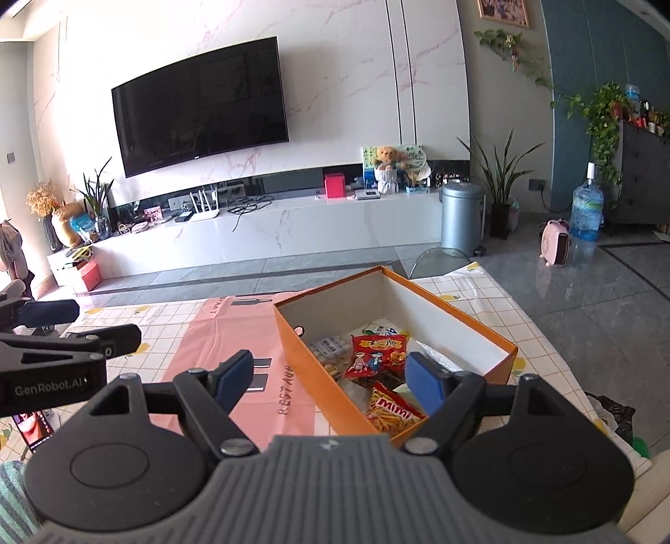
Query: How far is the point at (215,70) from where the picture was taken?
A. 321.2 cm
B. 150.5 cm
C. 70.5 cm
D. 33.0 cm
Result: B.
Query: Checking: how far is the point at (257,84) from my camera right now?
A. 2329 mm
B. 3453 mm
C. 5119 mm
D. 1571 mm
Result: D.
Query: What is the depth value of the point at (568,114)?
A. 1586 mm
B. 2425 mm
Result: A.
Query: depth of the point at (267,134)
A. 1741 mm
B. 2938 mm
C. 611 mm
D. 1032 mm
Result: A.
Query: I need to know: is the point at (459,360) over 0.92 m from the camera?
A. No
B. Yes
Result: A.
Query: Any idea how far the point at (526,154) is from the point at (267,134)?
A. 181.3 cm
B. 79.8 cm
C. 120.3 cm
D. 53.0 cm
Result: A.
